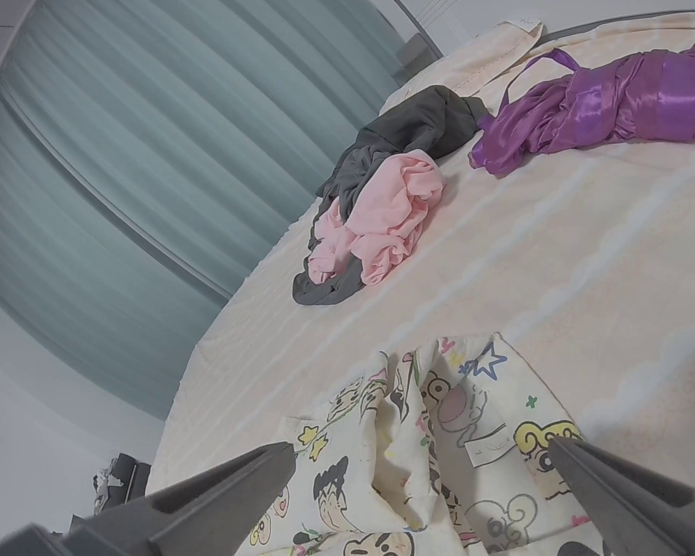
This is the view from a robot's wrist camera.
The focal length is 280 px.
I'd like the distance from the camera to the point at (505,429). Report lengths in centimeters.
That's 12.2 centimeters.
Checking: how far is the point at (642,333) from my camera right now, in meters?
Somewhere near 0.089 meters.
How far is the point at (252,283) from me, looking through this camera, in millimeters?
It's about 1146 millimeters away.
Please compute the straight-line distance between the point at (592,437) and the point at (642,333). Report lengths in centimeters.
6.1 centimeters or so.
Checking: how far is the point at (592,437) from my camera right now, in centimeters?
Depth: 8.4 centimeters.
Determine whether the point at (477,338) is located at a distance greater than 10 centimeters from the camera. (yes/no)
yes
